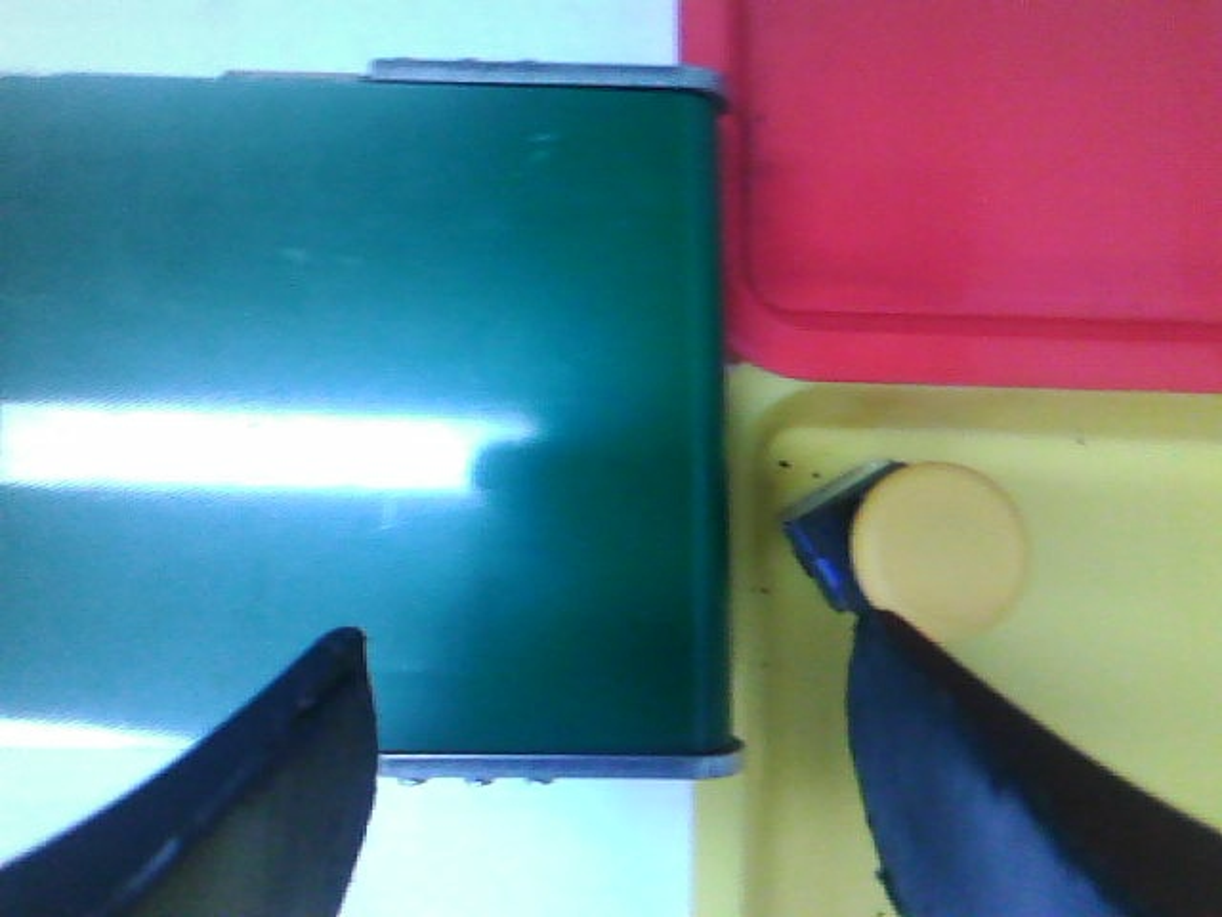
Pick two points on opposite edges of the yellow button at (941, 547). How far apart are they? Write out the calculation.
Actual span ≈ 3.8 cm
Opposite edges: (862, 503), (1018, 590)
Span in the image = √((1018 - 862)² + (590 - 503)²) = 179 px
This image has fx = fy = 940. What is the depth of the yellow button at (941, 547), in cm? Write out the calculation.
Distance from the camera = focal length × actual span / span in the image = 940 × 3.8 / 179 = 20.0 cm
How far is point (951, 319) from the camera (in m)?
0.277
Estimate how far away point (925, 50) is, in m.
0.290
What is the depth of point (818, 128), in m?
0.287
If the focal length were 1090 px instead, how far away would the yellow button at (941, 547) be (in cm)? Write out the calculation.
Distance from the camera = focal length × actual span / span in the image = 1090 × 3.8 / 179 = 23.1 cm
